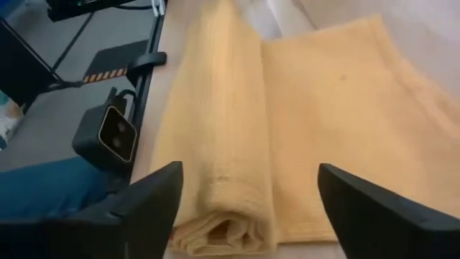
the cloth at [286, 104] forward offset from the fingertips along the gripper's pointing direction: 5.2 in.
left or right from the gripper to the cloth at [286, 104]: Right.
